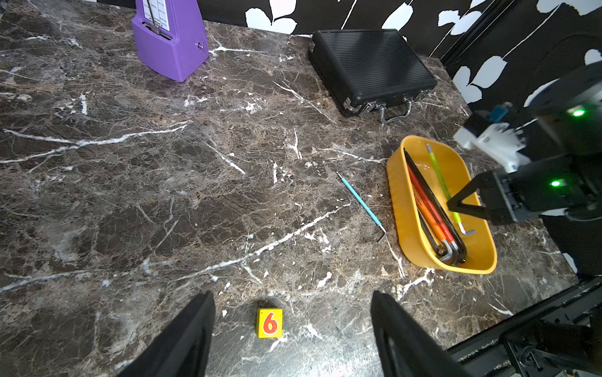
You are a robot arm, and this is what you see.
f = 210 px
Query: How much lateral travel brings the tool tip in line with the shallow yellow plastic storage box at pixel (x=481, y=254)?
Result: Probably 33.3 cm right.
Query: How far in the gripper's pointing direction does the shallow yellow plastic storage box lie beyond the fingertips?
Result: Still 22.2 cm.
